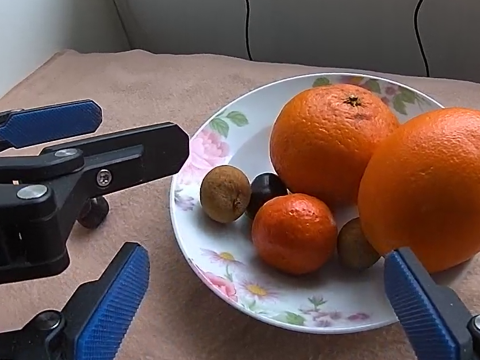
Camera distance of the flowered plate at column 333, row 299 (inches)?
Roughly 5.9 inches.
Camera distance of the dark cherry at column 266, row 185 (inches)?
Roughly 7.7 inches.
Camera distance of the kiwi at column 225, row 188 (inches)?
Roughly 7.0 inches.
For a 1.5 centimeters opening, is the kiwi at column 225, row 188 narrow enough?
no
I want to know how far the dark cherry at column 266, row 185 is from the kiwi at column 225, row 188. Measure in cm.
Roughly 2.7 centimeters.
